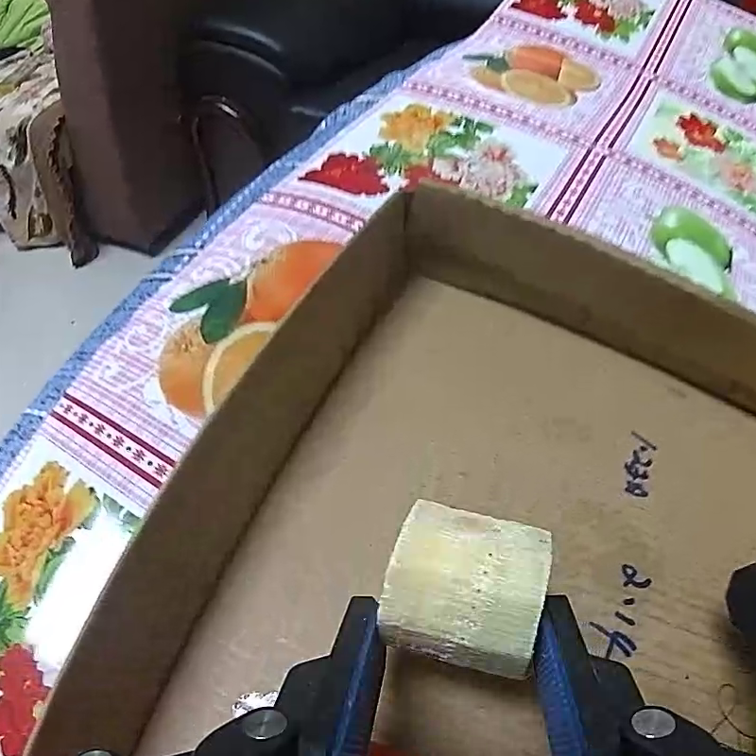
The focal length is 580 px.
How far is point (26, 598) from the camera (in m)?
0.131
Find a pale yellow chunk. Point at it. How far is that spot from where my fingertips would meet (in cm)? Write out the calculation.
Where the fingertips would meet: pixel (456, 615), depth ≈ 13.1 cm
Pale yellow chunk: pixel (467, 578), depth ≈ 10.7 cm
Ahead = object depth − fingertip depth = 10.7 − 13.1 = -2.4 cm
Right of the fingertips ≈ 0.2 cm
Down from the fingertips ≈ -1.3 cm
Straight-line distance = √(ahead² + right² + down²) = √((-2.4)² + 0.2² + (-1.3)²) = 2.7 cm
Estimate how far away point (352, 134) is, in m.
0.247
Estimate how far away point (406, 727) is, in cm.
13.1
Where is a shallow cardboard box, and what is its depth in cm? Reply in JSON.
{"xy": [477, 356], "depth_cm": 18.8}
